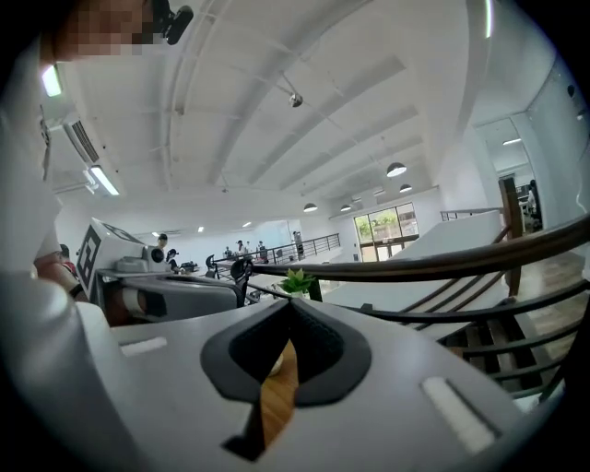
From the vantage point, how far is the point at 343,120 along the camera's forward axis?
2.76 metres

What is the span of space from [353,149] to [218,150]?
3.88 meters

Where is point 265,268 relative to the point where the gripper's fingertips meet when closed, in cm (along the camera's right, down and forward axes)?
(-20.9, 26.1, 100.4)

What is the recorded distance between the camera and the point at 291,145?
3380 millimetres

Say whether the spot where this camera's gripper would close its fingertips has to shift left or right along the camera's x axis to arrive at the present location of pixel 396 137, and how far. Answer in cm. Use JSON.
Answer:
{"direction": "right", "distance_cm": 317.4}

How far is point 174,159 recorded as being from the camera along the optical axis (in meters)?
2.43

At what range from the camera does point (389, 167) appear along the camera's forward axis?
2.89 meters

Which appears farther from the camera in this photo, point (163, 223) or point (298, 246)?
point (298, 246)

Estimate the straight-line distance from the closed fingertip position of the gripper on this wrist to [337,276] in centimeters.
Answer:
58.6

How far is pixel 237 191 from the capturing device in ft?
16.16

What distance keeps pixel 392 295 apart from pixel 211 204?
5.44 meters

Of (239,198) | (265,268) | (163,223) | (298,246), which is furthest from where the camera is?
(298,246)

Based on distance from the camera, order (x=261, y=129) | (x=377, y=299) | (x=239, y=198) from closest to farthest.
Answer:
(x=377, y=299)
(x=261, y=129)
(x=239, y=198)

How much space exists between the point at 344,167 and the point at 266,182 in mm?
3060

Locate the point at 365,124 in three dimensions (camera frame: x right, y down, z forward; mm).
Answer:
(1948, -2773, 2907)

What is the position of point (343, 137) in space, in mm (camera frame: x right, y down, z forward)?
(1501, -2673, 3474)

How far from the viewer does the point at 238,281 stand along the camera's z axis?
96.1cm

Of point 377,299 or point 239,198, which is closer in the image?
point 377,299

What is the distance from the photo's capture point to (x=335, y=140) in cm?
356.0

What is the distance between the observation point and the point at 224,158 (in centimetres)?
320.9

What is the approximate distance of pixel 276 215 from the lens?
571.4 centimetres

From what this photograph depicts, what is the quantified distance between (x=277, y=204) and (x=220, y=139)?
3403 mm

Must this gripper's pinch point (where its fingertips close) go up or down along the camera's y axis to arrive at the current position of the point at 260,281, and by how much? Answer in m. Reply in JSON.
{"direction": "down", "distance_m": 1.888}

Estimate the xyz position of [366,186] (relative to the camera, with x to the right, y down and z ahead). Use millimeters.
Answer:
(3523, -2053, 5954)

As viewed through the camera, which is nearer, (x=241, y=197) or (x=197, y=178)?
(x=197, y=178)

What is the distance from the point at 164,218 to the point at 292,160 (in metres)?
4.60

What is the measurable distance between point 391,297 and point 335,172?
4768 mm
